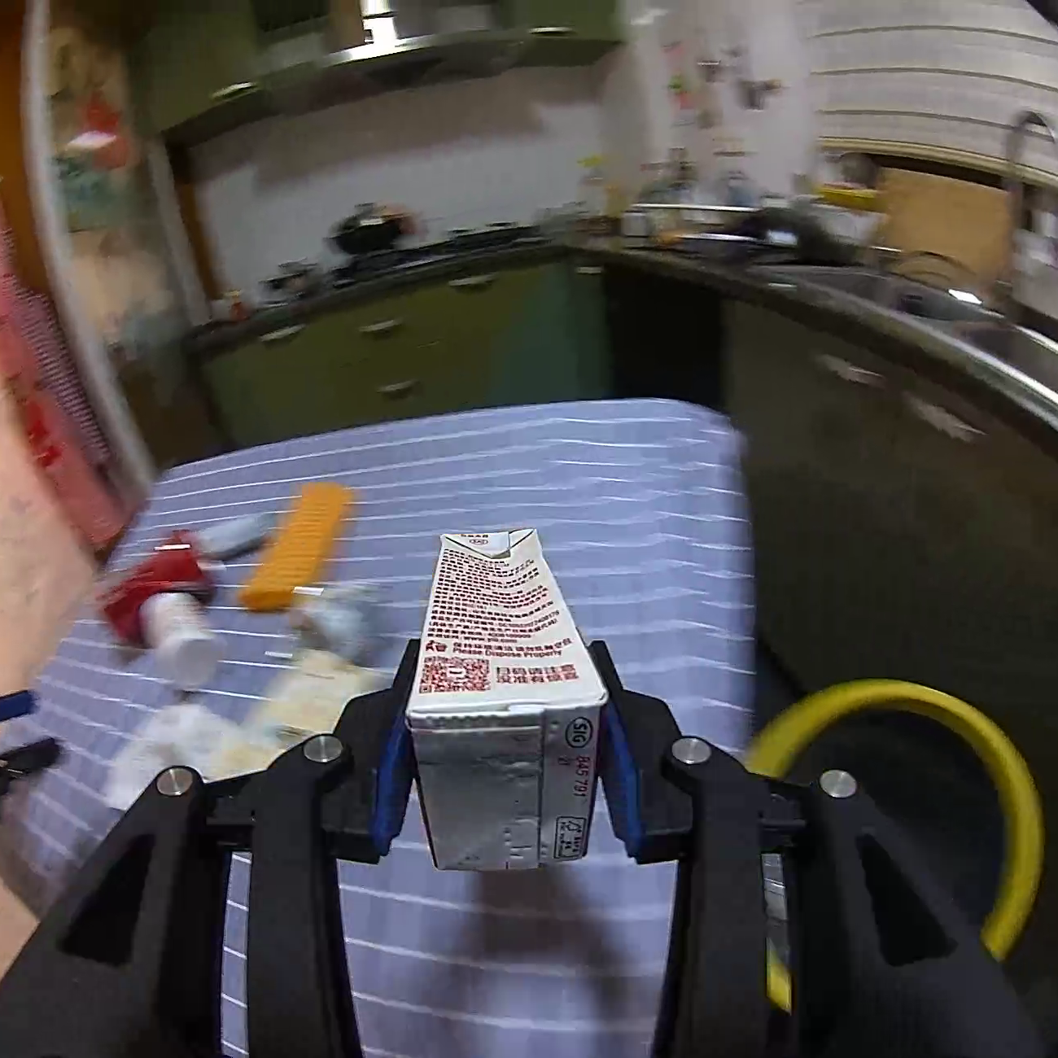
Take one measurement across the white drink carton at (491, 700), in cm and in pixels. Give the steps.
Physical span ≈ 3.6 cm
Opposite edges: (407, 705), (607, 694)
Apparent span = √((607 − 407)² + (705 − 694)²) = 200 px
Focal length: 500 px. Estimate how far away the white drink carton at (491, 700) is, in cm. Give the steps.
Depth = focal length × physical span ÷ apparent span = 500 × 3.6 ÷ 200 = 9.0 cm
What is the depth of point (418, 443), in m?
0.502
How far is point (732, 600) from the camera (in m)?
0.342
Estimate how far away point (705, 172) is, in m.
1.277
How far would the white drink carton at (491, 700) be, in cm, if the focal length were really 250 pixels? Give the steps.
Depth = focal length × physical span ÷ apparent span = 250 × 3.6 ÷ 200 = 4.5 cm
